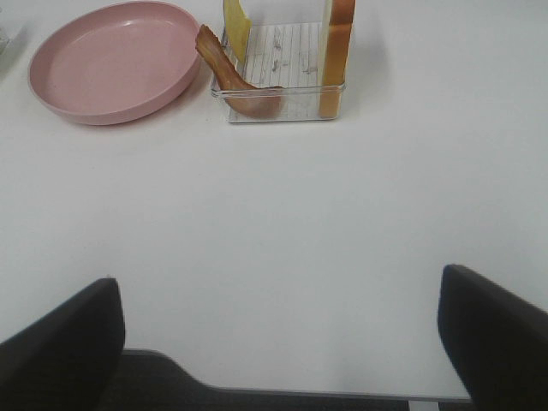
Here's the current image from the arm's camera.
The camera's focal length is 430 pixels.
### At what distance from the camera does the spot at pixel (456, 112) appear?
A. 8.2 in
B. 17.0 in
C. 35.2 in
B

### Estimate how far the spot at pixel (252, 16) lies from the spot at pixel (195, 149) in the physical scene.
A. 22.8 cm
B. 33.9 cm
A

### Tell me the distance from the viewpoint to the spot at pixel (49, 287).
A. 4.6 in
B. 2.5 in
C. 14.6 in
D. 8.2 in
C

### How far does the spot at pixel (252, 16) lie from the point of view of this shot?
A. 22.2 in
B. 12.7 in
A

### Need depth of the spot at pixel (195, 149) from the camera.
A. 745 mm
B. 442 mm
B

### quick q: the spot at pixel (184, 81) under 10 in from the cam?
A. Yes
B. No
B

